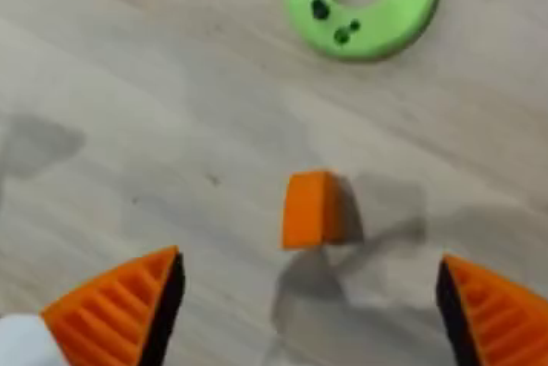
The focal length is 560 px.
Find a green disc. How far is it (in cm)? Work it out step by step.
Position in the image: (355, 34)
Endpoints: (291, 17), (430, 17)
Size in pixels = 430 - 291 = 139 px
Actual size ≈ 8.0 cm
Distance from the camera = focal length × actual size / size in pixels = 560 × 8.0 / 139 = 32.2 cm
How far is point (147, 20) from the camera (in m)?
0.366
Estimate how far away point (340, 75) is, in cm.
34.2
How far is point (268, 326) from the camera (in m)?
0.361
